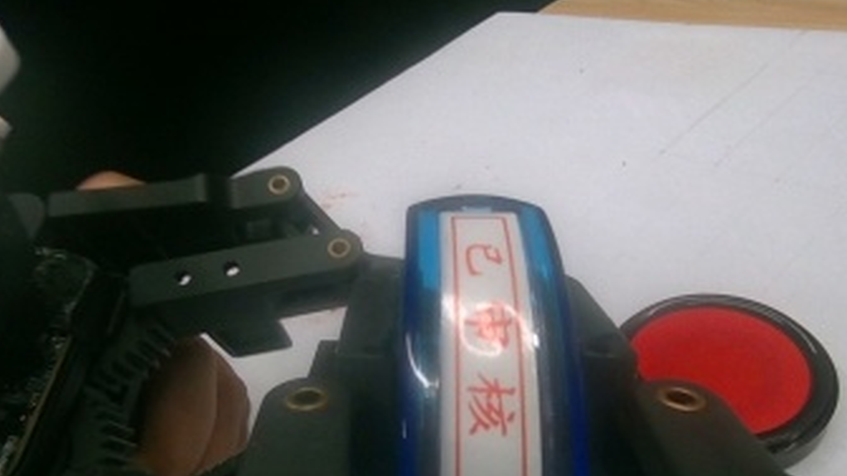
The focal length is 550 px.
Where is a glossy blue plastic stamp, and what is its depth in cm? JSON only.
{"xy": [495, 469], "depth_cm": 7.4}
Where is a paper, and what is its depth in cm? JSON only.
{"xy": [727, 152], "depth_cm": 27.9}
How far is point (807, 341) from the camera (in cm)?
17.7
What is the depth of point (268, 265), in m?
0.12
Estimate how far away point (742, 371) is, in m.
0.18
